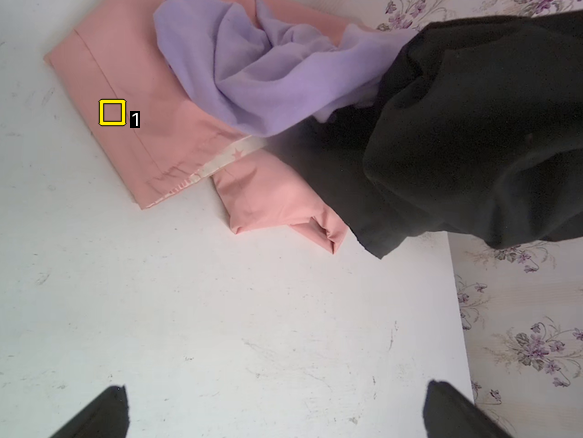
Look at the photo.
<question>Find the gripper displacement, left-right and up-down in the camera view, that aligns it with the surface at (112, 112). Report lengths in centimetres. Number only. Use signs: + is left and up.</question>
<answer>[13.2, 5.3]</answer>
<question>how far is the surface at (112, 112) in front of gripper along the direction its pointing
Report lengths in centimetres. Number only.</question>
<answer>20.0</answer>
